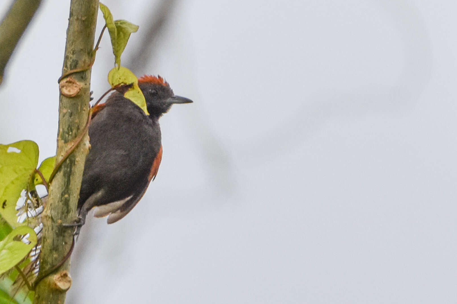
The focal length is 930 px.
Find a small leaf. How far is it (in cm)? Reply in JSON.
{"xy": [10, 175], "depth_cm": 53.1}
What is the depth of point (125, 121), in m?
0.71
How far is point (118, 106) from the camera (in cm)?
72.5
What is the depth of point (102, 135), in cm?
70.6
